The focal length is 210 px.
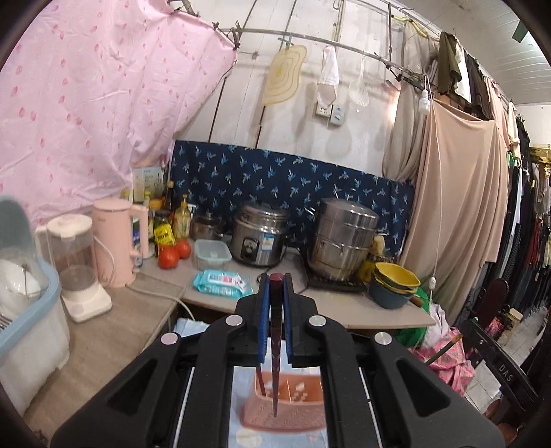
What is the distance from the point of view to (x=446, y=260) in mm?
1039

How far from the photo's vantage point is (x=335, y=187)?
1.119m

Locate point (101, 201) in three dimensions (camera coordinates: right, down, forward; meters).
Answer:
(-0.500, -0.063, 0.451)

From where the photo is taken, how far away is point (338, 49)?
997mm

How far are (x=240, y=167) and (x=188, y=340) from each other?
109.3 centimetres

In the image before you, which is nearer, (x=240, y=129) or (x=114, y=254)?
(x=114, y=254)

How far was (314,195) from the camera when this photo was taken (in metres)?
1.128

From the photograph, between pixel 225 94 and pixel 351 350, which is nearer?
pixel 351 350

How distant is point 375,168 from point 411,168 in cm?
23.9

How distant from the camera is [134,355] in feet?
1.004

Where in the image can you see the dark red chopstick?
(274, 331)

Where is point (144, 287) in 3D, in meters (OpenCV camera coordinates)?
(-0.405, 0.195, 0.538)

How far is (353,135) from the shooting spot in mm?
1166

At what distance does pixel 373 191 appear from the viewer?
113.2 centimetres

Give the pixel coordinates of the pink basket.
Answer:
[282,410]

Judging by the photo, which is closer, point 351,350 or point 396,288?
point 351,350

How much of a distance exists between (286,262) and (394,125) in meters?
1.076

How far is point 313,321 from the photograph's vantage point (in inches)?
2.89

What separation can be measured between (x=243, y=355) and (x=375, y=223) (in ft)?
2.855
